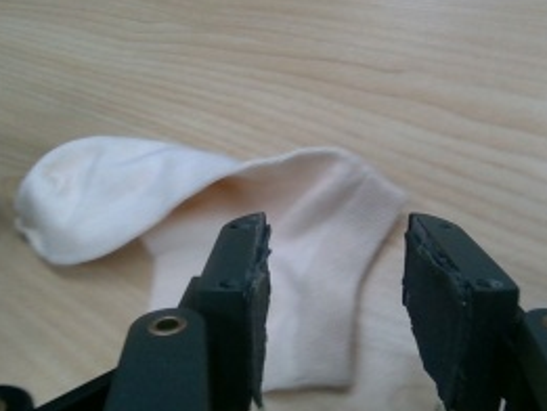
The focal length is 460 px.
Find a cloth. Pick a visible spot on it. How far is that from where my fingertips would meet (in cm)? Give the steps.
Where the fingertips would meet: pixel (337, 252), depth ≈ 11.2 cm
Cloth: pixel (114, 189), depth ≈ 16.7 cm
Forward = object depth − fingertip depth = 16.7 − 11.2 = 5.5 cm
Right of the fingertips ≈ -7.7 cm
Down from the fingertips ≈ -2.0 cm
Straight-line distance = √(forward² + right² + down²) = √(5.5² + (-7.7)² + (-2.0)²) = 9.7 cm
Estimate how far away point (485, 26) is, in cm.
21.0
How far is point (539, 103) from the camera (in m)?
0.178
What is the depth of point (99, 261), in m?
0.177
